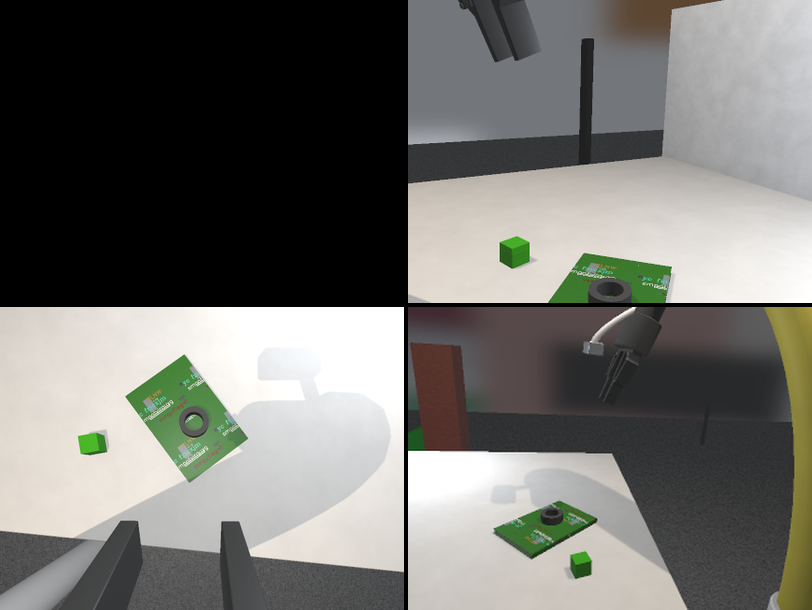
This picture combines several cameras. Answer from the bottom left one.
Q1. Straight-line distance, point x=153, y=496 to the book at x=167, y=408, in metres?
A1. about 0.160 metres

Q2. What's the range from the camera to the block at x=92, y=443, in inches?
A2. about 13.6 inches

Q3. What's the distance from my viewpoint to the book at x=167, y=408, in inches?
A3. about 14.6 inches

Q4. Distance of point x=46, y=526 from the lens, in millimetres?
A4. about 367 millimetres

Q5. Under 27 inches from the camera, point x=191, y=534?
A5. yes

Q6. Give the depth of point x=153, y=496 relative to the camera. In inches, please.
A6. about 14.7 inches

